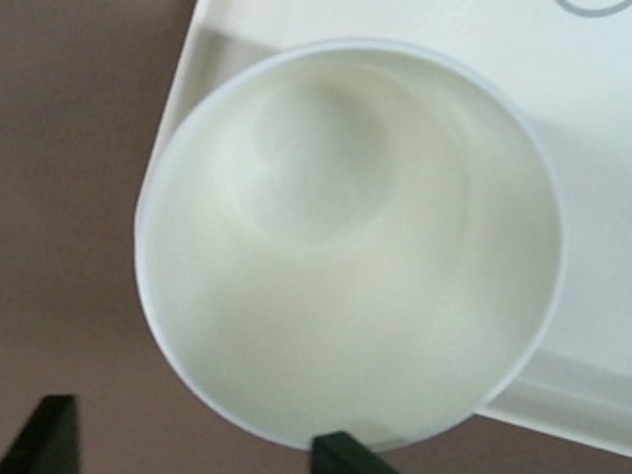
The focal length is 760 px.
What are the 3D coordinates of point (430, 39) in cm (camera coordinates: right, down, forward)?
(3.1, -5.4, 20.8)

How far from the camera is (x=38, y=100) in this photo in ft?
0.671

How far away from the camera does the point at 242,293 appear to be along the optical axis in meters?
0.198

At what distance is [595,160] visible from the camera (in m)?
0.224

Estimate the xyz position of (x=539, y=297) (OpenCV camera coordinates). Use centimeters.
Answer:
(4.6, 1.2, 16.5)

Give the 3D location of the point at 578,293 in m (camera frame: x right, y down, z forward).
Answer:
(0.077, 0.016, 0.234)

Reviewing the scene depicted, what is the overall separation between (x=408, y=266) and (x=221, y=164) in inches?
2.25

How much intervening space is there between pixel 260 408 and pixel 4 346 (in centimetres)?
10.0

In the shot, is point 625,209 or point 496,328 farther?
point 625,209

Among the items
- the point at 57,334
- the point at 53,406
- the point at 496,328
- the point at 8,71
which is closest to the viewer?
the point at 53,406

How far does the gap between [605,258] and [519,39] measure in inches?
2.76

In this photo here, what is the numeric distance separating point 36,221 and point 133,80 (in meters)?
0.050

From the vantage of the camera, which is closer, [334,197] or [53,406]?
[53,406]

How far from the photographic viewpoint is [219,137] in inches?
8.00

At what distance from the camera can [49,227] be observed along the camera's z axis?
0.704 feet

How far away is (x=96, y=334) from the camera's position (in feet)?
0.738

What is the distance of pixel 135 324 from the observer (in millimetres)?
226

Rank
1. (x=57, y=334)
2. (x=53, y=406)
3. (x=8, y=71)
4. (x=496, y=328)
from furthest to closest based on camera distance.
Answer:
1. (x=57, y=334)
2. (x=8, y=71)
3. (x=496, y=328)
4. (x=53, y=406)

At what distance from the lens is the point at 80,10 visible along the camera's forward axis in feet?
0.653

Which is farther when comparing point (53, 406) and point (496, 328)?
point (496, 328)

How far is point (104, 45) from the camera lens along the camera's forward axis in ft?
0.664

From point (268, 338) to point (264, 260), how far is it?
3.0 cm

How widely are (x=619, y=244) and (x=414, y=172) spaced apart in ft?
0.230
